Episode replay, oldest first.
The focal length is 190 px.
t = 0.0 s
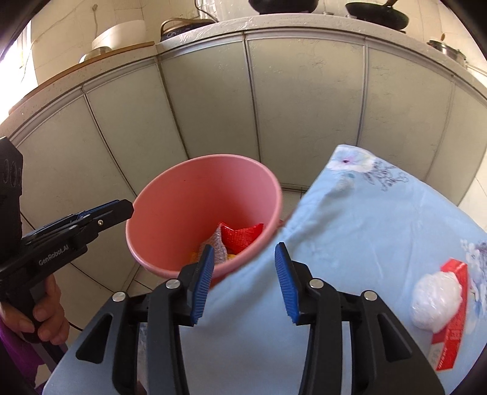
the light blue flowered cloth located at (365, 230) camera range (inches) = 7.4
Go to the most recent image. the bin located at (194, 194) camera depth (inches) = 13.9
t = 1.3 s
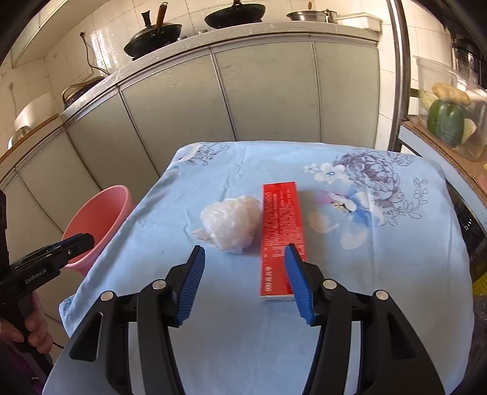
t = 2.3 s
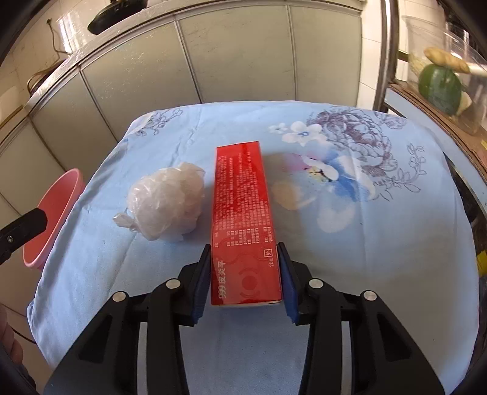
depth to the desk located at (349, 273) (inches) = 4.3
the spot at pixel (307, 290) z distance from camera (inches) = 2.9
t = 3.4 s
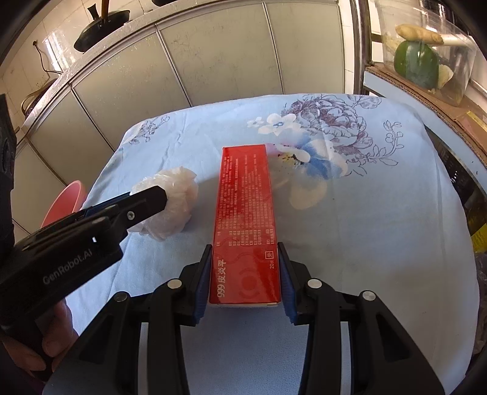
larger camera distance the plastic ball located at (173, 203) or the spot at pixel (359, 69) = spot at pixel (359, 69)
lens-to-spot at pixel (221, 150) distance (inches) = 8.4
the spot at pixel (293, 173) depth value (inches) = 6.7
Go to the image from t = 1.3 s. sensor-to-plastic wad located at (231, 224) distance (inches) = 6.4
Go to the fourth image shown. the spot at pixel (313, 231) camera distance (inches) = 5.3
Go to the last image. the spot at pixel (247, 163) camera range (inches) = 6.0
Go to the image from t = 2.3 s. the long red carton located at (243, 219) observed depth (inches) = 4.8
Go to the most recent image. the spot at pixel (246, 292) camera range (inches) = 3.7
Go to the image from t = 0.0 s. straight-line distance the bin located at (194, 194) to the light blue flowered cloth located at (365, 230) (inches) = 11.6
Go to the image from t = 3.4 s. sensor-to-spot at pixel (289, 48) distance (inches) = 22.1
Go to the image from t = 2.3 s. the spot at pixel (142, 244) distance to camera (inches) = 5.8
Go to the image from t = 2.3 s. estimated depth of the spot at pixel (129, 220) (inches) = 4.4
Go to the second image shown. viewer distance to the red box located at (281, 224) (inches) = 7.1
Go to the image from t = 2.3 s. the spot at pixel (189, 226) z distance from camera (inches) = 5.3
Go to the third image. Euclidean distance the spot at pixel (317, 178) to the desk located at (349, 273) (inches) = 3.5
